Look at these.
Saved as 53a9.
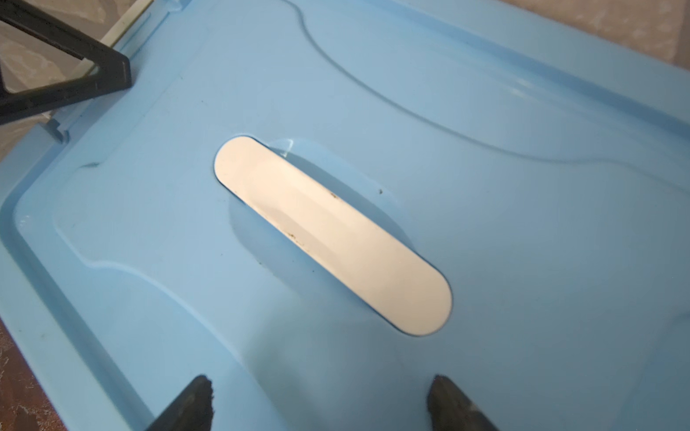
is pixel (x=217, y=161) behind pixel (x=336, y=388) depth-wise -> yes
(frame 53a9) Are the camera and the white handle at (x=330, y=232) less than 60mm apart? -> no
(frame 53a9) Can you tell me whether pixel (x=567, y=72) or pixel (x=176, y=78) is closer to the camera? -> Weighing pixel (x=567, y=72) against pixel (x=176, y=78) for camera distance, the nearer is pixel (x=567, y=72).
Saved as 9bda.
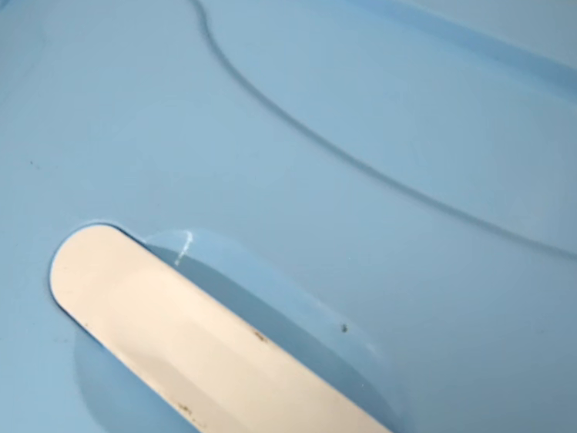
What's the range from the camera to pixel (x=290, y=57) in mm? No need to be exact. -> The distance between the camera and pixel (x=290, y=57) comes out to 149mm.
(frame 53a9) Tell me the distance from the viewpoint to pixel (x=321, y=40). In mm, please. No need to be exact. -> Pixel (x=321, y=40) appears at a camera distance of 147mm.
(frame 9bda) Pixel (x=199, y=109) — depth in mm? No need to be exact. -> In camera coordinates, pixel (x=199, y=109) has a depth of 146mm.
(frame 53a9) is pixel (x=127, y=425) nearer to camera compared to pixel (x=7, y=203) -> yes
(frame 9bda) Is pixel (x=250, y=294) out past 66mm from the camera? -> yes
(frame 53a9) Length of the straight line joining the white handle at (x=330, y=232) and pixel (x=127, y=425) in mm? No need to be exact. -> A string stretched from the white handle at (x=330, y=232) to pixel (x=127, y=425) would measure 98mm.
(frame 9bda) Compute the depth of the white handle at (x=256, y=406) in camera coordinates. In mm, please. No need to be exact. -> As far as I can tell, the white handle at (x=256, y=406) is 104mm from the camera.
